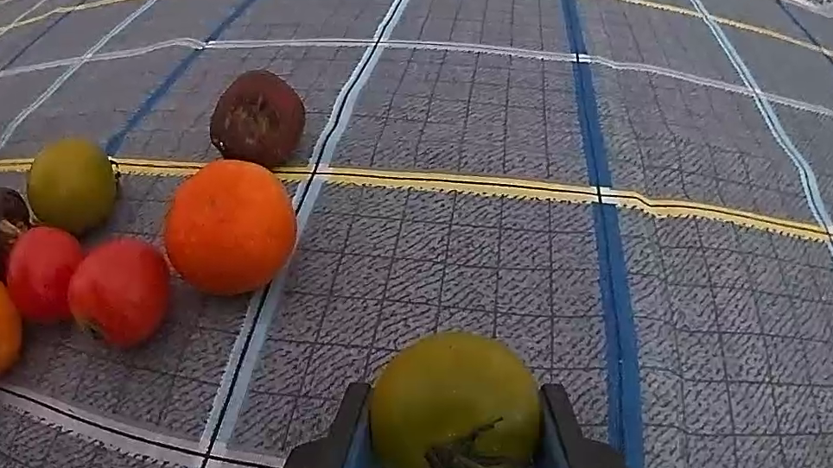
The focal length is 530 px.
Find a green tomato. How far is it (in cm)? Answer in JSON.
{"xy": [454, 408], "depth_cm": 9.9}
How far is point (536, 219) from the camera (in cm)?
17.5
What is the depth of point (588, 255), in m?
0.17
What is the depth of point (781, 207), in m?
0.19
